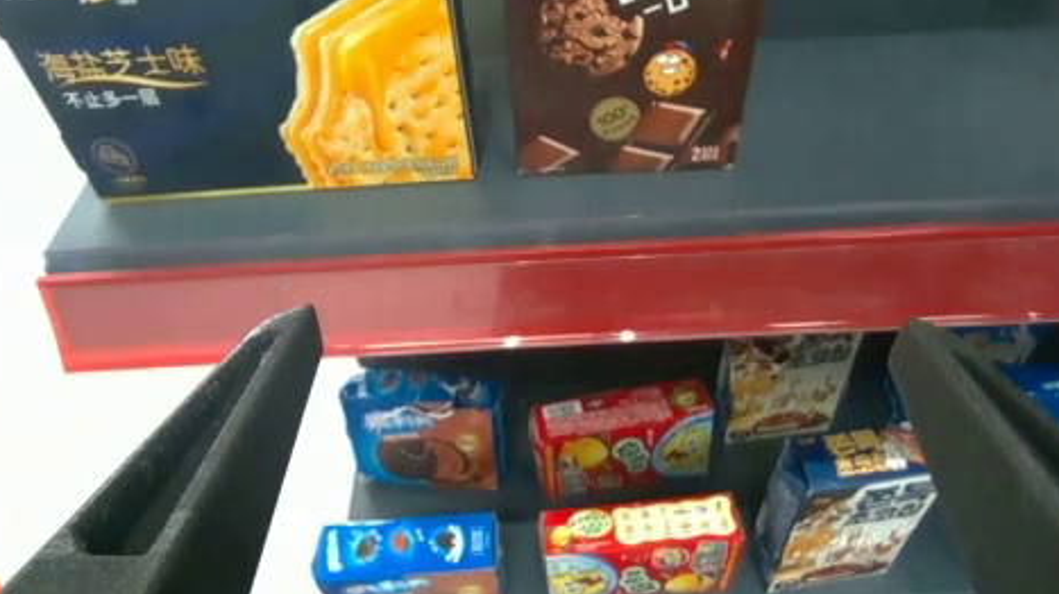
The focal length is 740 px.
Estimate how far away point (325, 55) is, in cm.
24.9
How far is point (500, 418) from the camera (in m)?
0.594
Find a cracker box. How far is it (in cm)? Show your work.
Pixel: (252, 78)
Edge pixels: (32, 81), (463, 81)
Size in the image = 463 - 32 = 431 px
True size ≈ 14.6 cm
Depth = focal length * true size / size in the image = 740 * 14.6 / 431 = 25.1 cm
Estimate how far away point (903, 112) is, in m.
0.317
